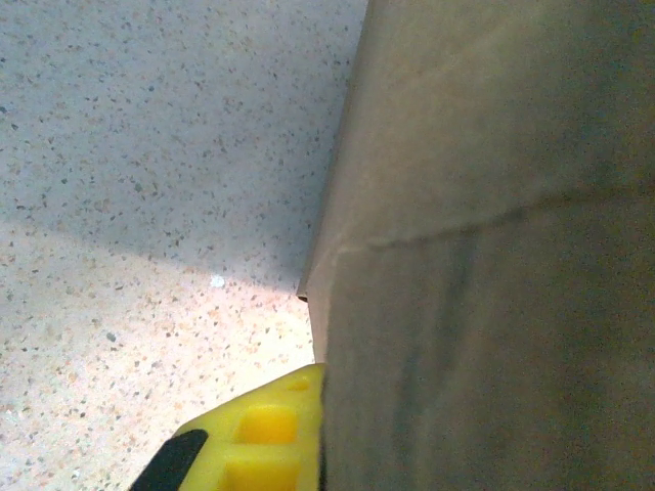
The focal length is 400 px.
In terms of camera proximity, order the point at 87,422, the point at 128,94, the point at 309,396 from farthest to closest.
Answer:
the point at 128,94 > the point at 87,422 > the point at 309,396

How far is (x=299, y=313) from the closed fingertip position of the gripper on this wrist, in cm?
14.8

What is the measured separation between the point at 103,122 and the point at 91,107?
1.1cm

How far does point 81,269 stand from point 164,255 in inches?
1.72

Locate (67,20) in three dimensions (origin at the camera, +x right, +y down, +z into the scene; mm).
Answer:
(-156, -134, 236)

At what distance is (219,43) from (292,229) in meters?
0.13

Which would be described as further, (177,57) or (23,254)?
(177,57)

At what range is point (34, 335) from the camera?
0.681 ft

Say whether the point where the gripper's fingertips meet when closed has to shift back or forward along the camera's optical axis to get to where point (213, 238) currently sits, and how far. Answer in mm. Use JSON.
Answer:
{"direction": "forward", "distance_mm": 143}

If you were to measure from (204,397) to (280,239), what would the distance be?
3.93 inches

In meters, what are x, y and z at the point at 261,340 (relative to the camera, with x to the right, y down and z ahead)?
(-0.039, 0.056, 0.233)

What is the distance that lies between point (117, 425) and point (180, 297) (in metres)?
0.07

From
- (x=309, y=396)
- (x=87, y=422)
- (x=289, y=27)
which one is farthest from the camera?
(x=289, y=27)

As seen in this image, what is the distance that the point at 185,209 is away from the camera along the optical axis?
23.5 centimetres

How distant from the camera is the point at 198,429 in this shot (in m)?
0.06

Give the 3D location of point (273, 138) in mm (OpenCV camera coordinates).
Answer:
(-34, -68, 254)

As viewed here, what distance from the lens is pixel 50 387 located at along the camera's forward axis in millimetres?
206

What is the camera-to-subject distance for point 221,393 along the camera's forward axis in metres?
0.22

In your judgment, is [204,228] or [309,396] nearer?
[309,396]

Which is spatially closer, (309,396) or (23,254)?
(309,396)

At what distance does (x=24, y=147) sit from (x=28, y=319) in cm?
9.5

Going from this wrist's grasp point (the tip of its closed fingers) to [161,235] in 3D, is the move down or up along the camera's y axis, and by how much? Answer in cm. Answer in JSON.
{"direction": "up", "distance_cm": 4.0}

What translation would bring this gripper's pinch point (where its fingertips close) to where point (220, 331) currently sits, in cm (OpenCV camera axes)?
(-6.3, 1.6, 13.6)

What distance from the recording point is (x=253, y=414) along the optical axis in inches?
2.75

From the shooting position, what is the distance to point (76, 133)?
0.747 feet

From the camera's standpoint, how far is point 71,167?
224mm

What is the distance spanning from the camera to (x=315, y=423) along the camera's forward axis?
6.6 centimetres
